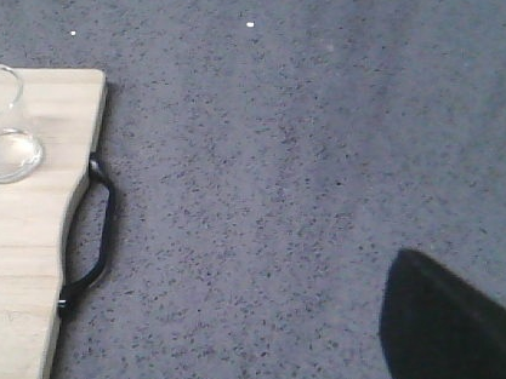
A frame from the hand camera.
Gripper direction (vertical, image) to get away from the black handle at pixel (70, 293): up.
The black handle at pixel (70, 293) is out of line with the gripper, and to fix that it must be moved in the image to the right.
